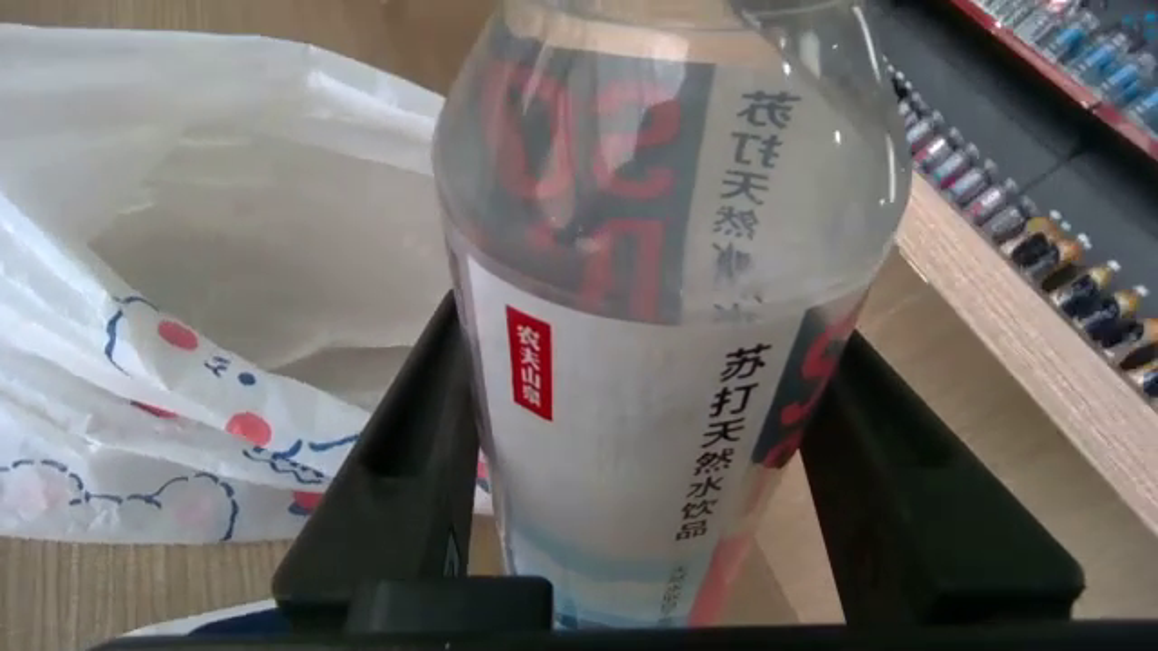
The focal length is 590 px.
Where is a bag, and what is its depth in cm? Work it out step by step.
Position in the image: (199, 308)
Edges: (224, 35), (224, 539)
Apparent size = 539 - 35 = 504 px
True size ≈ 22.3 cm
Depth = focal length · true size / apparent size = 590 · 22.3 / 504 = 26.1 cm
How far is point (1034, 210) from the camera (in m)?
1.17
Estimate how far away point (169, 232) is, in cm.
28.6
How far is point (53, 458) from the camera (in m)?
0.21
